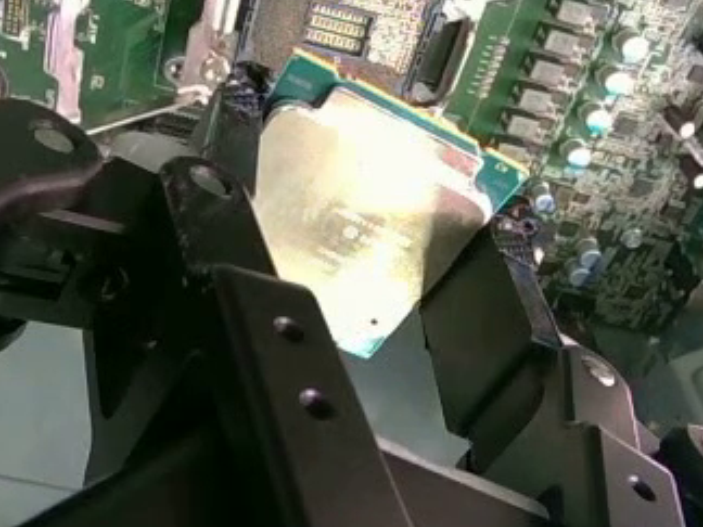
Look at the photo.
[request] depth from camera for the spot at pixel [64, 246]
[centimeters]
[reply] ~10.3 cm
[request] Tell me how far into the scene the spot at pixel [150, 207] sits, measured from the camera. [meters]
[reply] ~0.112 m
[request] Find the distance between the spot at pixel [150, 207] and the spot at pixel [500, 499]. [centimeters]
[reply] ~5.7 cm
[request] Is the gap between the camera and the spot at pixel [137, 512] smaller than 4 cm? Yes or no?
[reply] no
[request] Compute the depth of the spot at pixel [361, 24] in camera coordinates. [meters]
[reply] ~0.272 m
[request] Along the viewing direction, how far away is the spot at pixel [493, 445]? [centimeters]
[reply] ~12.5 cm
